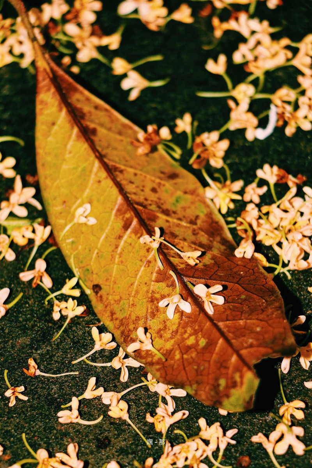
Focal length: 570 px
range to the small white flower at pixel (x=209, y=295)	11 cm.
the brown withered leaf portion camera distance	12 cm.
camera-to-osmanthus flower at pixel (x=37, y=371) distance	12 cm.
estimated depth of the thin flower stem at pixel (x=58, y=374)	12 cm.
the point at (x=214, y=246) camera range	12 cm.
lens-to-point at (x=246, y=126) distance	14 cm.
